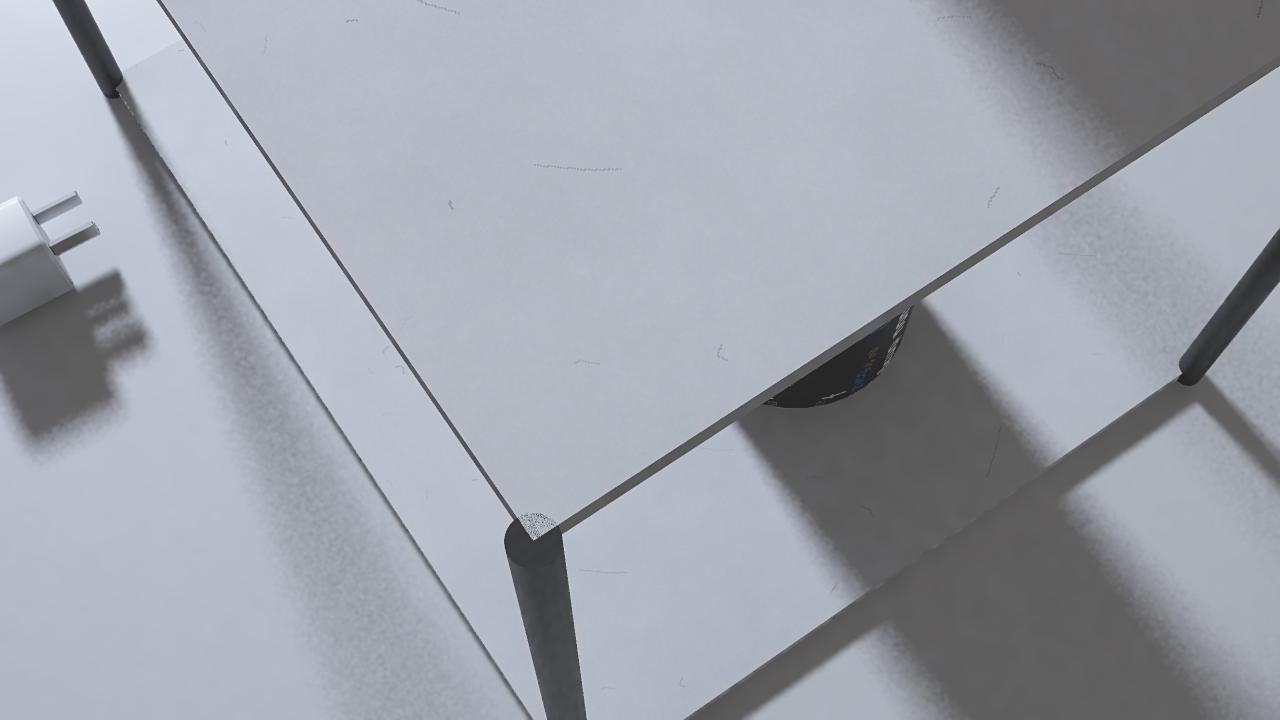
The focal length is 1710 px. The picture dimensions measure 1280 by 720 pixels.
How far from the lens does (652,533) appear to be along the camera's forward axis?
51.7 centimetres

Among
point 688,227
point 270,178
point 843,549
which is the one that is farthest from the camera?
point 270,178

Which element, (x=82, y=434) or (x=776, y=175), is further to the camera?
(x=82, y=434)

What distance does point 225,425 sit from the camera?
1.761 feet

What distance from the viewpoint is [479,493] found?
522mm

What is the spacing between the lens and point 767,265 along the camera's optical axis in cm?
27.8

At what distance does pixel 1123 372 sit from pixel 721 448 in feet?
0.426

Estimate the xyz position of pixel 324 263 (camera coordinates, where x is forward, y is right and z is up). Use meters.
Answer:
(0.552, -0.102, 0.031)

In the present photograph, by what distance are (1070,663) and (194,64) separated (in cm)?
34.7

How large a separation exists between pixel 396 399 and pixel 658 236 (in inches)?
10.56

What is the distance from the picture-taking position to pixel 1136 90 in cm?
29.1

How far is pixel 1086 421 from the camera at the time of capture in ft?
1.745

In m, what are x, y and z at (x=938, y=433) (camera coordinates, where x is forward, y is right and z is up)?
(0.530, 0.093, -0.023)

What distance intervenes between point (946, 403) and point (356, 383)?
18.5 cm

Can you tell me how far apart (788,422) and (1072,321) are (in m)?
0.098

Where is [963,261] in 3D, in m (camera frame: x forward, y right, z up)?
(0.279, 0.053, 0.016)

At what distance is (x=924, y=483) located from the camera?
52.4 cm

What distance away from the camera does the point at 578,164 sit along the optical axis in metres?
0.285

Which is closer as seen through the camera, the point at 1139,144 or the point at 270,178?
the point at 1139,144

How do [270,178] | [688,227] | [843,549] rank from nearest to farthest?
[688,227] → [843,549] → [270,178]

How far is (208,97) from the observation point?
57.6 centimetres

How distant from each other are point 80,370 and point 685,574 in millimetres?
204
